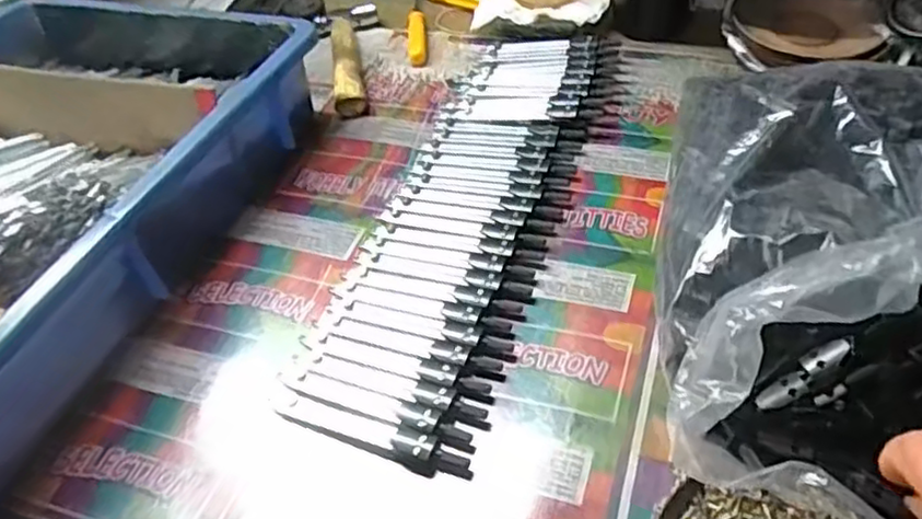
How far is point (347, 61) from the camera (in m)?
0.595
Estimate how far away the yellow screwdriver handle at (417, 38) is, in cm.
63.4
